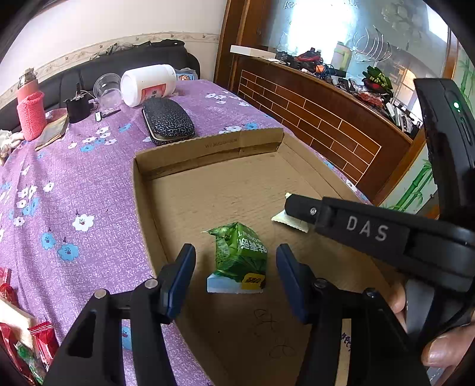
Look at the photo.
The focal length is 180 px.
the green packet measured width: 4 cm
